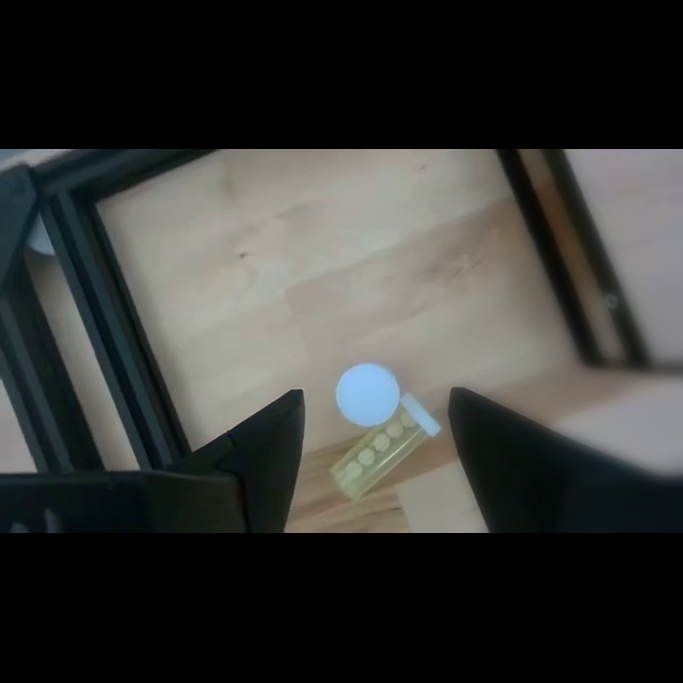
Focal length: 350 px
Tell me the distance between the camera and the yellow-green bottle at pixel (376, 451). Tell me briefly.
It's about 7.6 in away.
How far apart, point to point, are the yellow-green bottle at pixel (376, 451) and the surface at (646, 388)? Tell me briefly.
I get 6.4 in.
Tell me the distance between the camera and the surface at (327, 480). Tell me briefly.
Its depth is about 8.0 in.
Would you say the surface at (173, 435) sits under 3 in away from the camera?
No.
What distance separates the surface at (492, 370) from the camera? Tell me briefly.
It's about 7.9 in away.
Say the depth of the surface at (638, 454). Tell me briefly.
7.8 in or so.
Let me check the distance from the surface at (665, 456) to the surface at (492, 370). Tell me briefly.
It's about 4.4 in.
